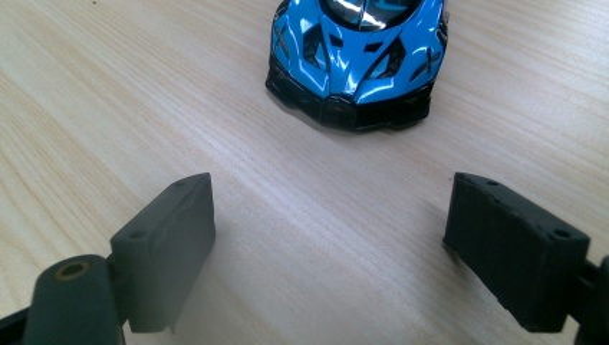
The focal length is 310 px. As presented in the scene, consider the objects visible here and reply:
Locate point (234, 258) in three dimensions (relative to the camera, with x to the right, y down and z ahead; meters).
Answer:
(-0.022, 0.028, 0.100)

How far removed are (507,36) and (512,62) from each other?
1.8cm

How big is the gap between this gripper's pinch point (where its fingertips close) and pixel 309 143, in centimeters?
2.1

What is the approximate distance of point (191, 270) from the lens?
7.6cm

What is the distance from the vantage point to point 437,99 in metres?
0.13

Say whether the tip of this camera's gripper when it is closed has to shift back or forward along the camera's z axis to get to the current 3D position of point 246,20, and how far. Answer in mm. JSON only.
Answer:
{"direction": "forward", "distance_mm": 45}

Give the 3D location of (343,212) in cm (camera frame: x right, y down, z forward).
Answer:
(1.4, 1.4, 10.7)

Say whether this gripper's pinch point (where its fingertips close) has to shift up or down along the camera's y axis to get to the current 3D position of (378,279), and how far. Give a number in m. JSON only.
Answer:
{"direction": "down", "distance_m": 0.027}

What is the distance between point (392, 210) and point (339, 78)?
5.1cm

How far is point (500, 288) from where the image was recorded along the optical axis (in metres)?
0.07

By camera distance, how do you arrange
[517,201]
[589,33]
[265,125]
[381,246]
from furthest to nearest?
[589,33] > [265,125] > [381,246] > [517,201]

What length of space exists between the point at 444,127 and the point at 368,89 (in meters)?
0.04

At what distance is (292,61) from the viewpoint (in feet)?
0.39

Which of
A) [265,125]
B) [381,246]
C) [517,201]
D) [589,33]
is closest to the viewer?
[517,201]

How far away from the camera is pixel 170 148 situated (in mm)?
120

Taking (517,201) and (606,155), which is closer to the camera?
(517,201)

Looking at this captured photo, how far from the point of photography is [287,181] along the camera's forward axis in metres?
0.11

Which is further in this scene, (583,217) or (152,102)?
(152,102)

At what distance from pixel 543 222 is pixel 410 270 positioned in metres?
0.04

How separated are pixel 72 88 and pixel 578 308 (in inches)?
7.17

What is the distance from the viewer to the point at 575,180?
0.370 feet

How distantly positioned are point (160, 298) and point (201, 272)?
0.117ft

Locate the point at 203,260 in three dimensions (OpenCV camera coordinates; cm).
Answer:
(-3.0, 2.6, 9.2)

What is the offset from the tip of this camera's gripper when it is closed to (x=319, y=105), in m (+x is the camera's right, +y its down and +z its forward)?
(-0.003, -0.031, 0.003)

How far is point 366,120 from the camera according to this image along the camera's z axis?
0.12 m

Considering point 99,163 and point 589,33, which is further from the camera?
point 589,33

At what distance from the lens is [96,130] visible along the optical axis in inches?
4.91
